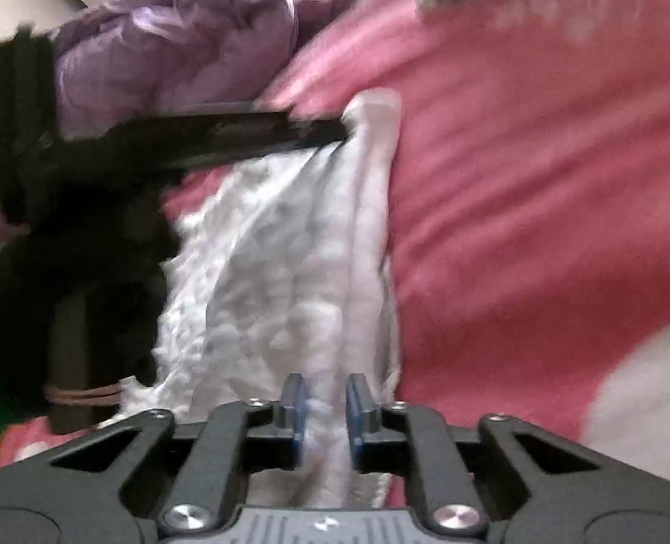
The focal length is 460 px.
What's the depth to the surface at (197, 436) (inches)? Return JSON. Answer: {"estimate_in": 3.2}
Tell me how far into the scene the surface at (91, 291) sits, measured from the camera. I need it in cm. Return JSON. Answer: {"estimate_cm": 16.2}
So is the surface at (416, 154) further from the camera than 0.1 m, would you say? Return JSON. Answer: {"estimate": true}
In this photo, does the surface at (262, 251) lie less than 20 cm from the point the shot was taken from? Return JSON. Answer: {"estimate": false}
